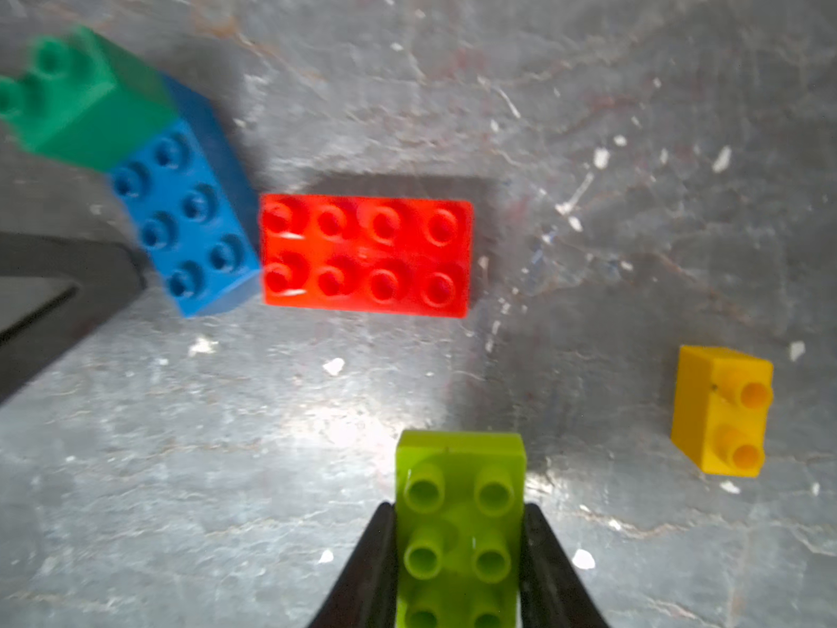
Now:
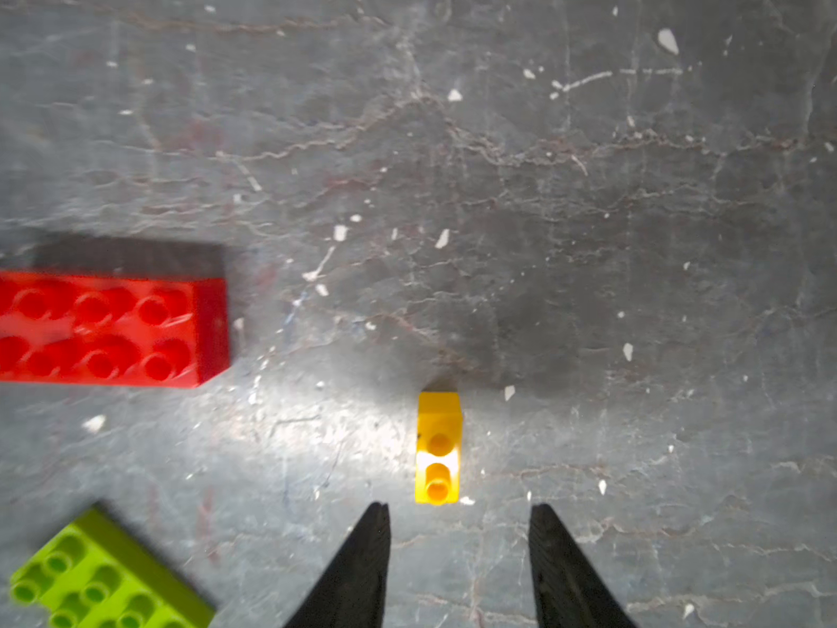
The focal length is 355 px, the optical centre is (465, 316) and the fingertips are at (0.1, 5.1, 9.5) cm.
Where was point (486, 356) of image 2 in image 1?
[768, 303]
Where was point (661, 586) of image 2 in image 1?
out of view
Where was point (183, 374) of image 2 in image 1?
[456, 301]
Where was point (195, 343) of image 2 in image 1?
[466, 269]
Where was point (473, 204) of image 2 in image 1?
[764, 115]
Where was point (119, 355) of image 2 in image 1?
[399, 278]
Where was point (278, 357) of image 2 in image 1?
[520, 300]
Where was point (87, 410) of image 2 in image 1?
[329, 351]
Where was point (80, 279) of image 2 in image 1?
[368, 199]
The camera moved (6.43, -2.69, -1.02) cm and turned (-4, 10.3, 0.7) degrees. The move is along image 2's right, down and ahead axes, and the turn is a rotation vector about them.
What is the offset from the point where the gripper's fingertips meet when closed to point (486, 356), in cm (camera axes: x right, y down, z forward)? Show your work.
In image 1: (768, 303)
Lens distortion: small
Corrected for the turn = (768, 303) rotated by (4, -10.3, -0.7) degrees = (672, 278)
Disparity in x = 672 - 486 = 186 px
Pixels from centre = 672 - 465 = 207 px
Depth = (focal length * move right - pixels from centre * move ahead) / disparity = (355 * 6.43 - 207 * (-1.02)) / 186 = (2282.65 - (-211.14)) / 186 = 2493.79 / 186 = 13.4 cm
Right of the camera = (x - centre x) * depth / focal length = (486 - 465) * 13.4 / 355 = 0.8 cm
Down from the camera = (y - centre y) * depth / focal length = (356 - 316) * 13.4 / 355 = 1.5 cm
Offset = (right, down, depth) - fingertips = (0.8, 1.5, 13.4) - (0.1, 5.1, 9.5) = (0.7, -3.6, 3.9) cm
Would the fingertips close on that exact spot? no
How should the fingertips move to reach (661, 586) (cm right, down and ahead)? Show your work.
In image 1: out of view, so can't triangulate
Depth ~ 15.9 cm
Right of the camera ~ 8.8 cm
Down from the camera ~ 11.3 cm
Offset = (right, down, depth) - fingertips = (8.8, 11.3, 15.9) - (0.1, 5.1, 9.5) = (8.7, 6.2, 6.4) cm
Would the fingertips close on that exact spot? no
